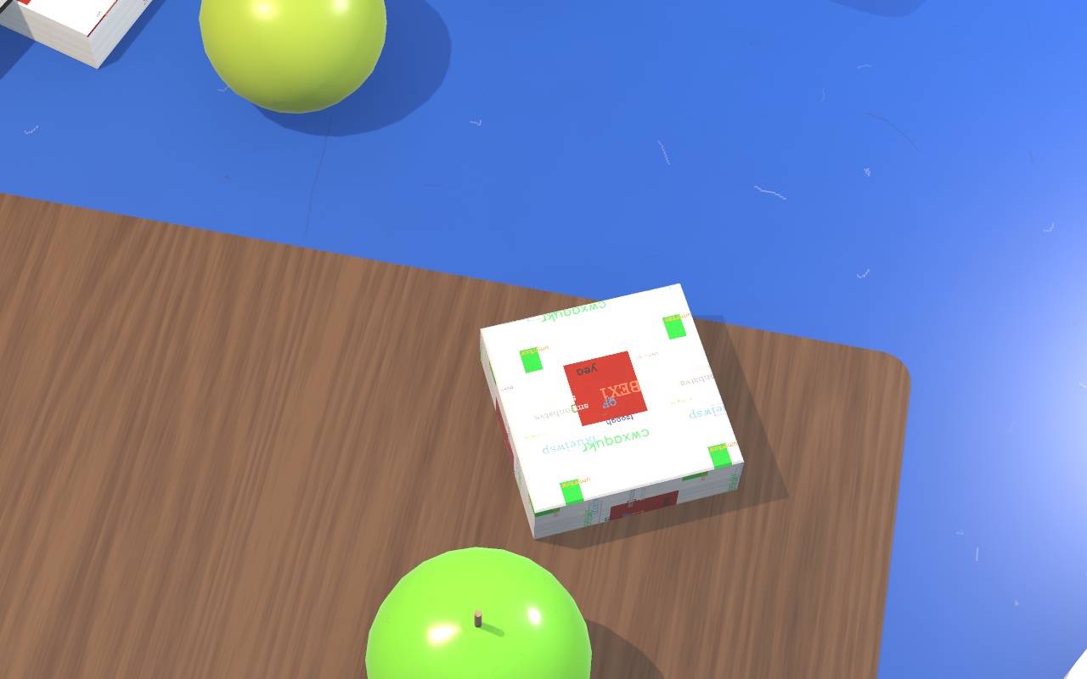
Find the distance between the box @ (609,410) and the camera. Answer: 728 mm.
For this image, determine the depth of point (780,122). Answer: 827 mm.
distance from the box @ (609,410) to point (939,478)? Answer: 133 mm.
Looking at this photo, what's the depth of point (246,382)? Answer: 760 mm.
